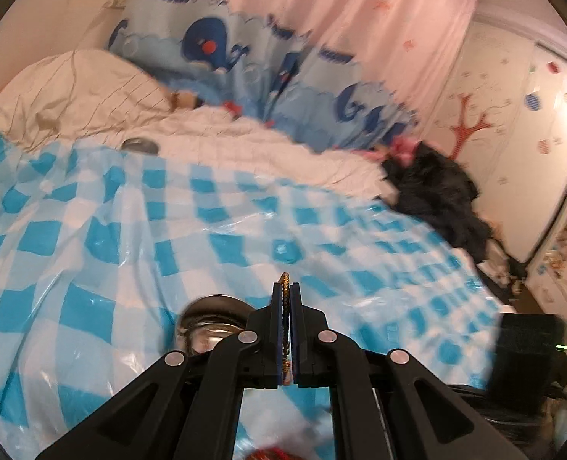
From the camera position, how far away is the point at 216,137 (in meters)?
0.673

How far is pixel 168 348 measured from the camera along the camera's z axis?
0.188m

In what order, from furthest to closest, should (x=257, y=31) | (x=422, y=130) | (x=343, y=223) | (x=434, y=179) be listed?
1. (x=422, y=130)
2. (x=434, y=179)
3. (x=257, y=31)
4. (x=343, y=223)

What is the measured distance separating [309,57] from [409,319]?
976 millimetres

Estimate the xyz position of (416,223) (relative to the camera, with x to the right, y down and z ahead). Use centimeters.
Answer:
(47.8, -2.4, 74.8)

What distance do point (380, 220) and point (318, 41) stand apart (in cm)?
77.5

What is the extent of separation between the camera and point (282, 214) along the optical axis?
0.467 m

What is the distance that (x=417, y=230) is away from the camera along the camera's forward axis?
2.371 feet

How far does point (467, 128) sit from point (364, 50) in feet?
3.516

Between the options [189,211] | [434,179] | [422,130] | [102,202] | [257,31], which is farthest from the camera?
[422,130]

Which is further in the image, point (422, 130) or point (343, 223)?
point (422, 130)

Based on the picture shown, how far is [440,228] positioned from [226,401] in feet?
3.000

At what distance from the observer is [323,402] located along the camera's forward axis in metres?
0.185

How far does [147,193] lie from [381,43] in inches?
46.02

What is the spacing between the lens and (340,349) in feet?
0.230

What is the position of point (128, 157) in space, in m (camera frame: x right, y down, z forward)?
(-0.277, -0.131, 0.339)

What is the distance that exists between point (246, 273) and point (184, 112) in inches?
26.48

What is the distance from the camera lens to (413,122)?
131.5 centimetres

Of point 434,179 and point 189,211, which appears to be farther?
point 434,179

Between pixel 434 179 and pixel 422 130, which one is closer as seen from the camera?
pixel 434 179

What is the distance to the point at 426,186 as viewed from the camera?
82.7 centimetres

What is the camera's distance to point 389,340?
279mm

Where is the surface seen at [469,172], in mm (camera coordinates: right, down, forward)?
(1297, -399, 1223)
